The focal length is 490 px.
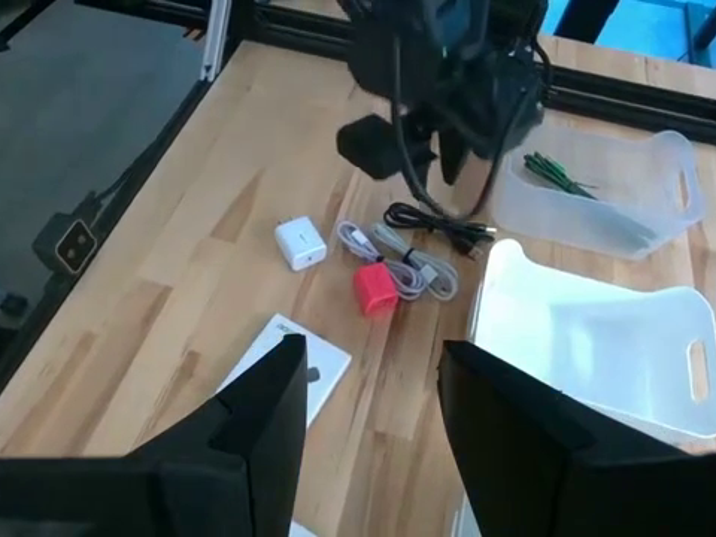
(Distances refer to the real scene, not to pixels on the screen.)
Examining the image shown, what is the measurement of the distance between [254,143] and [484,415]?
56.5cm

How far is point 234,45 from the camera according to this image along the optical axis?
0.697 meters

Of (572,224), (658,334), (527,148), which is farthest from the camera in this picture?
(527,148)

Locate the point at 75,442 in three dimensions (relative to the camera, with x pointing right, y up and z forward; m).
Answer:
(-0.236, -0.145, 0.387)

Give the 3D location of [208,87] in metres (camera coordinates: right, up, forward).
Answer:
(-0.205, 0.247, 0.645)

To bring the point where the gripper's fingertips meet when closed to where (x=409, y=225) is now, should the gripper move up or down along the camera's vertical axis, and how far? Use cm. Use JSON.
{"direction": "up", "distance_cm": 6.6}

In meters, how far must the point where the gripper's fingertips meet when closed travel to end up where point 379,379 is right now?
0.346

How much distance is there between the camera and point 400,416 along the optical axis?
429 millimetres

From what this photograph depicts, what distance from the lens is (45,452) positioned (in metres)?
0.380

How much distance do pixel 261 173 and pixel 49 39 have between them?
2.107 metres

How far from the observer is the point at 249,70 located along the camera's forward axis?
672mm

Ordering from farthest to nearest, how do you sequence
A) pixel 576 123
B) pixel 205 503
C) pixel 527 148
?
pixel 576 123 → pixel 527 148 → pixel 205 503

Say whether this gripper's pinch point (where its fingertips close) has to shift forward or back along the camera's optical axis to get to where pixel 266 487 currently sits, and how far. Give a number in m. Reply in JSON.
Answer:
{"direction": "back", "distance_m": 0.042}

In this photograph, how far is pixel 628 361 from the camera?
1.565ft

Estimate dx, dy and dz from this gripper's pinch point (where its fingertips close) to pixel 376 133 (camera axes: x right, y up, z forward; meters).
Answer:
(0.010, 0.127, 0.279)

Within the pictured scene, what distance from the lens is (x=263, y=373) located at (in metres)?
0.084

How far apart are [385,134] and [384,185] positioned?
0.192 meters

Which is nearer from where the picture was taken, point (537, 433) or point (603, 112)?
point (537, 433)

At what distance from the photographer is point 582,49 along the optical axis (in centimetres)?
76.3

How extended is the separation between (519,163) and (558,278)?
0.199 m

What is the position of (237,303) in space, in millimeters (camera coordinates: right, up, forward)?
(-119, -35, 473)

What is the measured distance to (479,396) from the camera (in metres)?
0.082

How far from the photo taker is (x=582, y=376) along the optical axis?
0.466 meters

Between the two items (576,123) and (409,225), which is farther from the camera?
(576,123)

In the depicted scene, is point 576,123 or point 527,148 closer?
point 527,148

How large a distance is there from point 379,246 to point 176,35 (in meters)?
2.053

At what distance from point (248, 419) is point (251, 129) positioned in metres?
0.590
